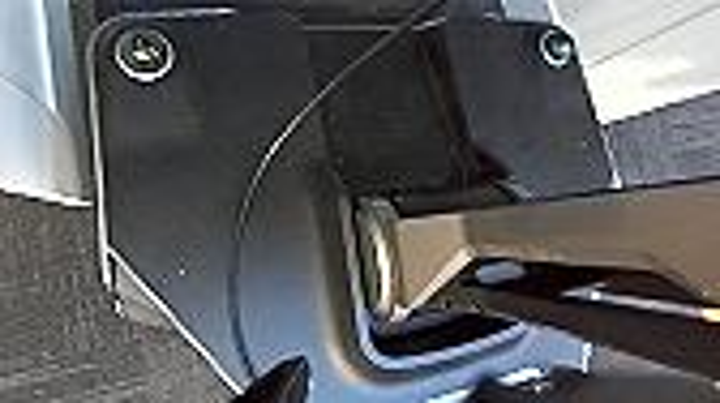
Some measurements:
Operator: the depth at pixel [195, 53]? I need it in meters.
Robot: 0.416
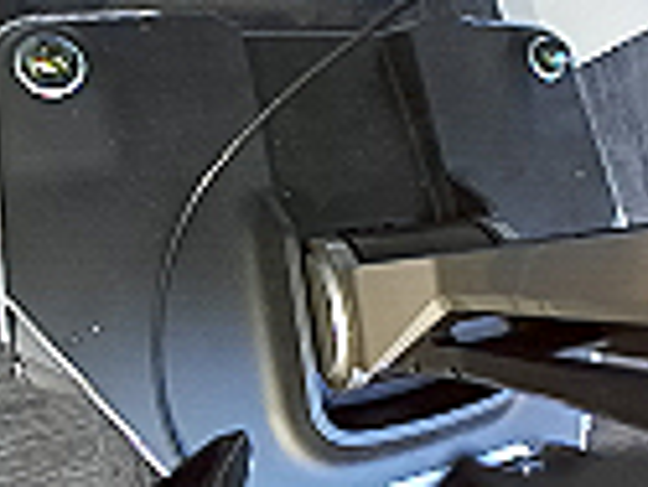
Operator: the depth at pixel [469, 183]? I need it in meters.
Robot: 0.516
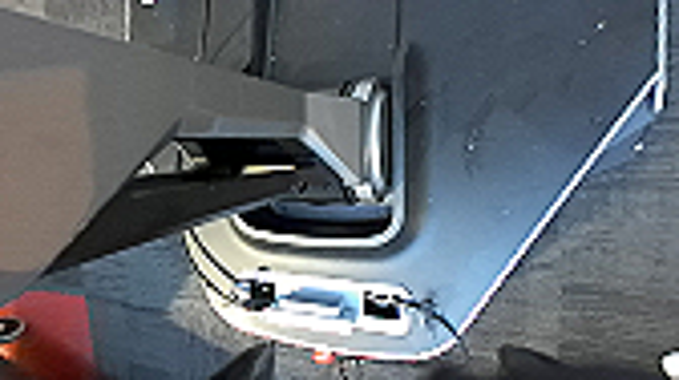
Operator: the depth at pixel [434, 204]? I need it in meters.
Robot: 0.402
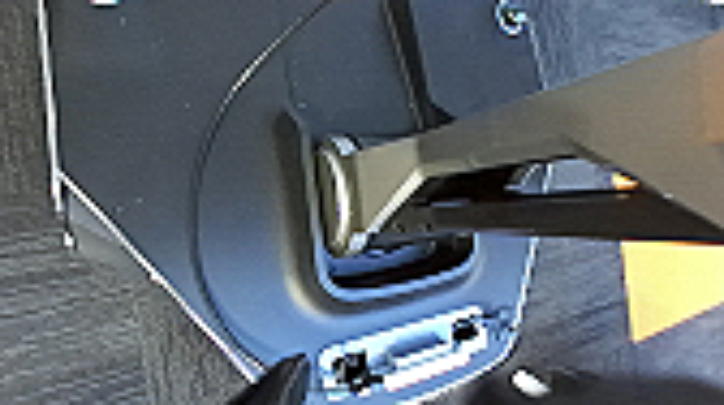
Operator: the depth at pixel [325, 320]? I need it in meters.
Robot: 0.425
